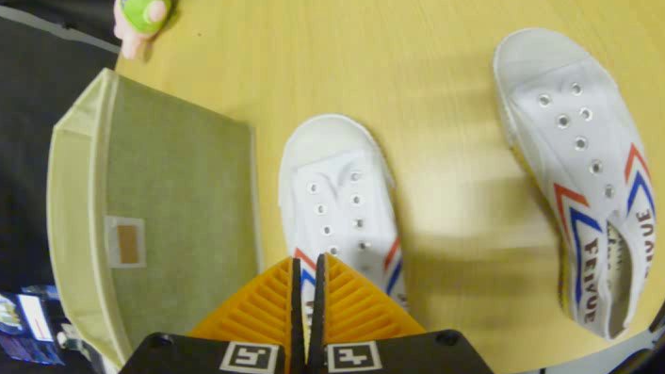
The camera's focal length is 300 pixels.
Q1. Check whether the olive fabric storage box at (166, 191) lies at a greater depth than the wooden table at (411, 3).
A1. no

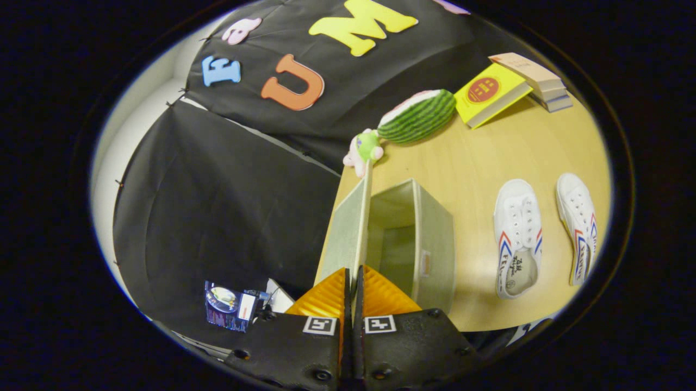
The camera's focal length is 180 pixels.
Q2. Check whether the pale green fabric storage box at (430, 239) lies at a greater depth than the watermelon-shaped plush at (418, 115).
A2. no

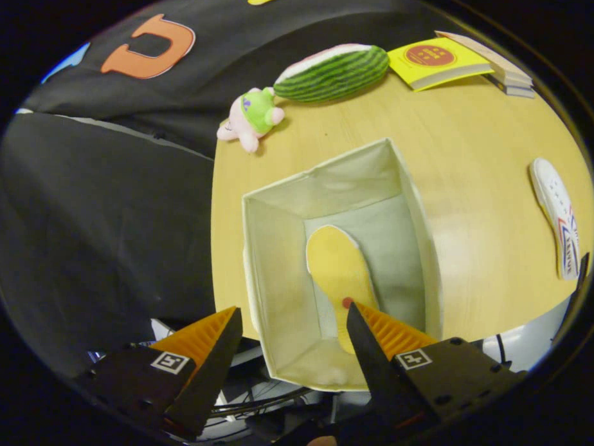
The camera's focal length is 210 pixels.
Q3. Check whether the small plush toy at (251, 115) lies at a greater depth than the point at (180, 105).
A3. no

